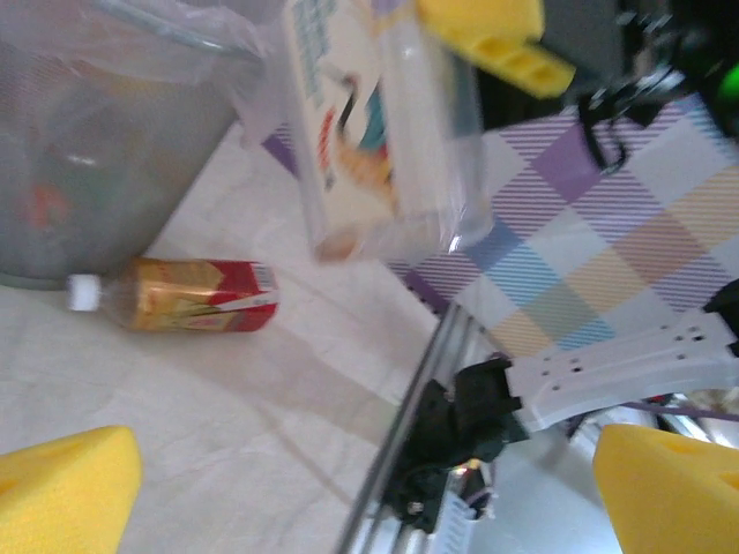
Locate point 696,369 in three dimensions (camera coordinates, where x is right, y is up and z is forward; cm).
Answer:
(28.7, -7.9, 38.6)

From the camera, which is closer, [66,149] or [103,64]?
[103,64]

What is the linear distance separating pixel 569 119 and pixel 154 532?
0.671m

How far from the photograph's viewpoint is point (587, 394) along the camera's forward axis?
0.422 m

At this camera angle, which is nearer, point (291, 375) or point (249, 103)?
point (249, 103)

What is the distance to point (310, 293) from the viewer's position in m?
0.594

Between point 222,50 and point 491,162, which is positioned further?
point 491,162

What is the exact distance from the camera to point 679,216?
62.9 centimetres

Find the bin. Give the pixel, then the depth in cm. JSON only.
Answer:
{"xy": [104, 162], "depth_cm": 29.8}

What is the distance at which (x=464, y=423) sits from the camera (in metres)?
0.465

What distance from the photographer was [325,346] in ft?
1.820

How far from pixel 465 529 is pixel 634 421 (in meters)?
0.646

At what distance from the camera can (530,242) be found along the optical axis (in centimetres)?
72.3

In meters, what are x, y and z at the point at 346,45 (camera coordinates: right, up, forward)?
(-0.005, 0.074, 0.143)

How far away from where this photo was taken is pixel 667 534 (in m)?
0.073

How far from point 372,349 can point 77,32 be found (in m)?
0.470

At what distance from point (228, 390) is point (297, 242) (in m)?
0.258

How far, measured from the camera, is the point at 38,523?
0.215ft
